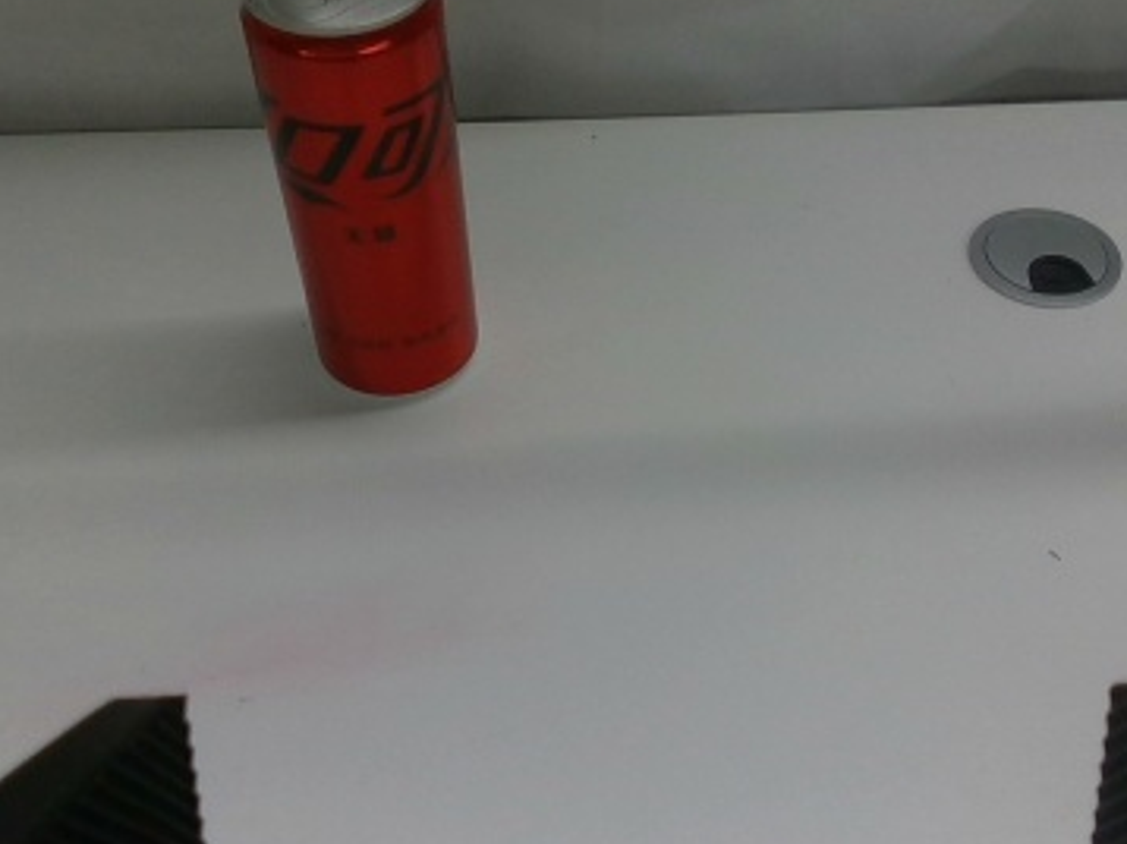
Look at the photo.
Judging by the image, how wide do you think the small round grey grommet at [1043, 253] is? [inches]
My estimate is 2.2 in.

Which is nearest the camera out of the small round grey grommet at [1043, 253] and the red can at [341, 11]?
It's the red can.

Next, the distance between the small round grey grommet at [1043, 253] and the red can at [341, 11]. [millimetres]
Just about 292 mm.

